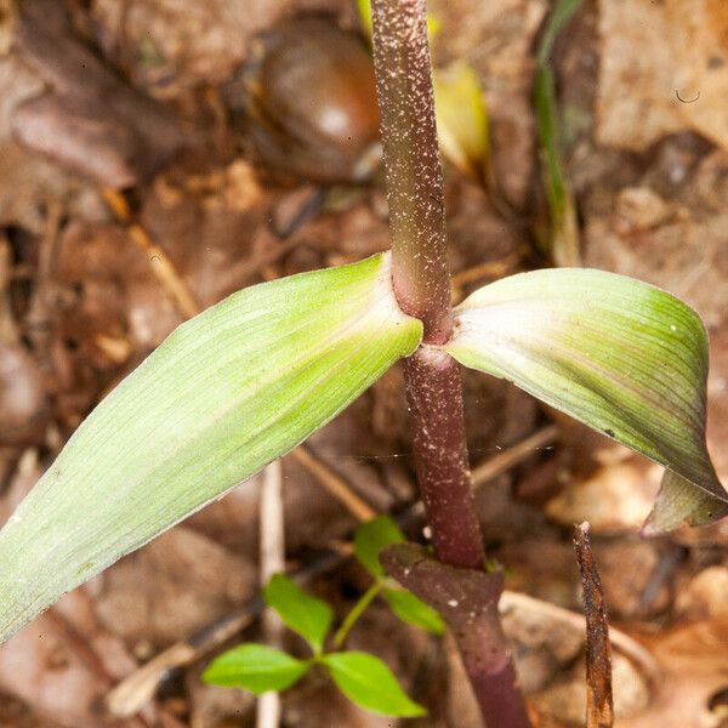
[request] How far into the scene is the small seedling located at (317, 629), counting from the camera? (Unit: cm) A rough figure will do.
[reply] Depth: 13 centimetres.
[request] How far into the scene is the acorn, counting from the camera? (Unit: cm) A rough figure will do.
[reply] Depth: 17 centimetres.
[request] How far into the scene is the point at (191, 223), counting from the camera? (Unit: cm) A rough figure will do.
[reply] Depth: 18 centimetres.
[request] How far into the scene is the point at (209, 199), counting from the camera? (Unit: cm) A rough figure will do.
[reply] Depth: 18 centimetres.
